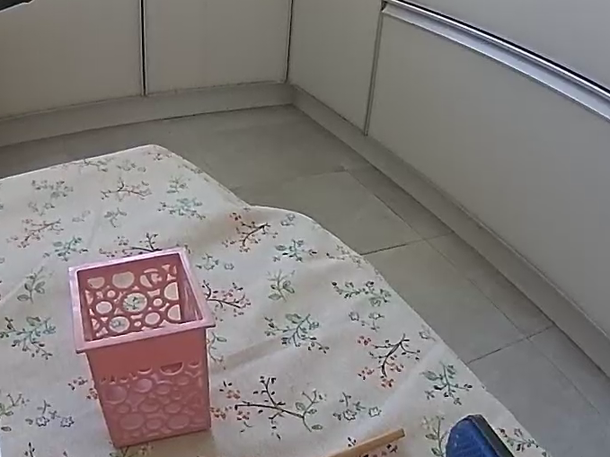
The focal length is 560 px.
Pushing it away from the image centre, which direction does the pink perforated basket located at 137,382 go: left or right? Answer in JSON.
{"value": "left"}
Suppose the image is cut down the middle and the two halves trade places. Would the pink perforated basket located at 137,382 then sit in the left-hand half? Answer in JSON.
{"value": "no"}
